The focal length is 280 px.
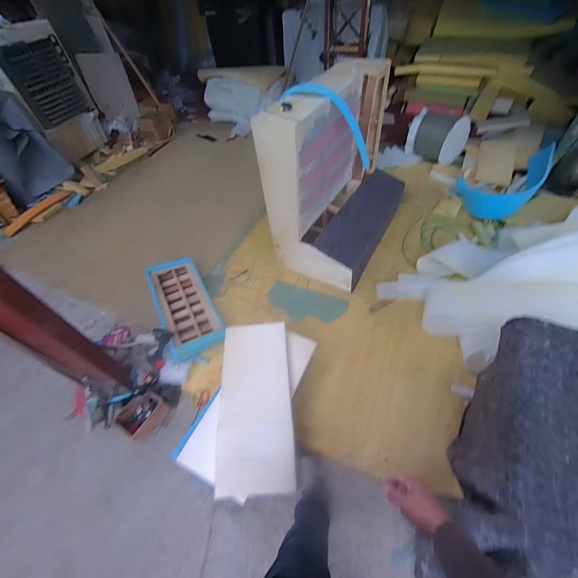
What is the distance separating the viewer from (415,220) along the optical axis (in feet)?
7.297

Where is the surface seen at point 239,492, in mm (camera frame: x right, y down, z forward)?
(-202, 837, 1145)

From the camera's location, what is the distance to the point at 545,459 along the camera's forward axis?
0.736 m

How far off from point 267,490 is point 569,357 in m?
1.197

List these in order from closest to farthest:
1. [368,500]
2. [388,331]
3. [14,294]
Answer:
[14,294]
[368,500]
[388,331]

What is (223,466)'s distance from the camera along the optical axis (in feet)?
3.882

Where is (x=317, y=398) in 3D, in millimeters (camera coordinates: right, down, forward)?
(144, 548, 1395)

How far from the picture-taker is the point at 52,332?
3.824 ft

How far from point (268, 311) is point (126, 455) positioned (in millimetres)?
1056

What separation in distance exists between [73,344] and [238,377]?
2.488 feet

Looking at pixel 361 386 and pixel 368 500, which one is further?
pixel 361 386

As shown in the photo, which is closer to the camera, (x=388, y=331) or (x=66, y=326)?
(x=66, y=326)

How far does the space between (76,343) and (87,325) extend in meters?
0.573

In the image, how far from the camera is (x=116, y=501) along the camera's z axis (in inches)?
50.39

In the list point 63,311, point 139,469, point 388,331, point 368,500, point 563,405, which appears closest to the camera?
point 563,405

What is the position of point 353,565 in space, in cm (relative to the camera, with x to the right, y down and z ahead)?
(24.5, 105.1, 106.0)

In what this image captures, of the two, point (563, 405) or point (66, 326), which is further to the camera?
point (66, 326)

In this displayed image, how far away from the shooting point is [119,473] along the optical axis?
132.7cm

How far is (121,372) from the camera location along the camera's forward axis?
1526 mm

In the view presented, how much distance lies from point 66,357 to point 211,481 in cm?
85.5

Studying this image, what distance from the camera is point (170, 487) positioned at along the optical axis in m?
1.265

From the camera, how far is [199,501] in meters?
1.213

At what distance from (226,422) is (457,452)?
97.6 centimetres
